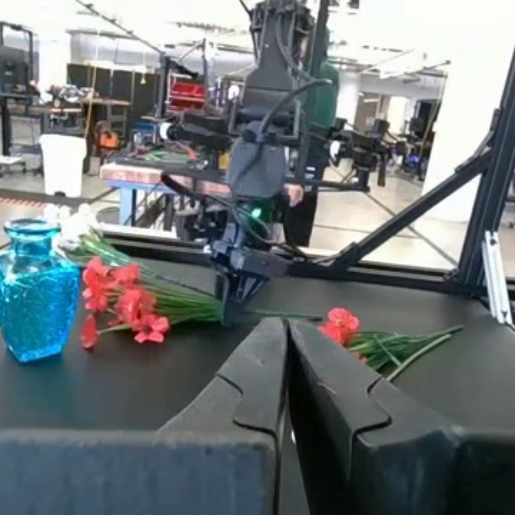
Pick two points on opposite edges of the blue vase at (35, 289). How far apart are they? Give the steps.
Physical size ≈ 13.4 cm
Endpoints: (18, 219), (52, 353)
Size in the image = √((52 − 18)² + (353 − 219)²) = 138 px
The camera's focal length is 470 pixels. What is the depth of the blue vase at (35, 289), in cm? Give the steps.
Depth = focal length × physical size / size in the image = 470 × 13.4 / 138 = 45.6 cm
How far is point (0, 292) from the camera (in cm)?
41.0
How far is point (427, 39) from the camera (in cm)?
389.8
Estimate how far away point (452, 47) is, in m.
3.841
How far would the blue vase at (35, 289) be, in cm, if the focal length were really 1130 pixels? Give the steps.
Depth = focal length × physical size / size in the image = 1130 × 13.4 / 138 = 109.7 cm
